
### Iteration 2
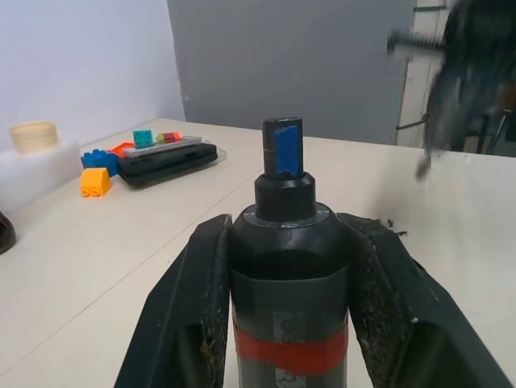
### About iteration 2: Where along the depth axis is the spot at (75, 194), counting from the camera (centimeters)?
47.3

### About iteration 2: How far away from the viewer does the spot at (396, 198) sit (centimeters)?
39.8


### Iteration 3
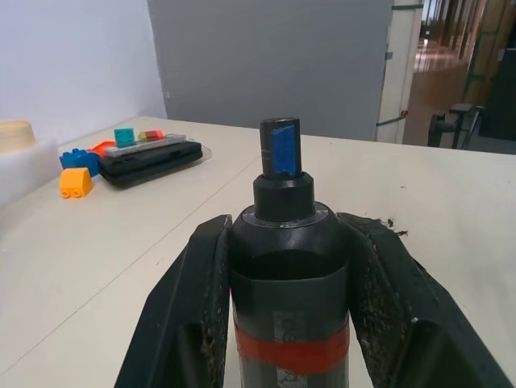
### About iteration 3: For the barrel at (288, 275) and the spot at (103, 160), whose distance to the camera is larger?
spot at (103, 160)

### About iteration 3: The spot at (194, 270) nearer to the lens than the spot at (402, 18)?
Yes

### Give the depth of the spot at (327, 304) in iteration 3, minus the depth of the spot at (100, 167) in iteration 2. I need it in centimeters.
-42.6

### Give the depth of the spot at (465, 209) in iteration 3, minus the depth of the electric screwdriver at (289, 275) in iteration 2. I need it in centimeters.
28.9

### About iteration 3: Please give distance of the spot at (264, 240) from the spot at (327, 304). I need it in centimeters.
2.2

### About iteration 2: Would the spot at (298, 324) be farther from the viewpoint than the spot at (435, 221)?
No

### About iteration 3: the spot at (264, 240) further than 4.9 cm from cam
Yes

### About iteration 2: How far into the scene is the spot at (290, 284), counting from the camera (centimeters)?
7.6

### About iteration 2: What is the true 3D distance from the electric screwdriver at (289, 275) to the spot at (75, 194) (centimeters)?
48.6

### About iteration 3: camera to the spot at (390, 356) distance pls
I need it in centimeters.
6.4

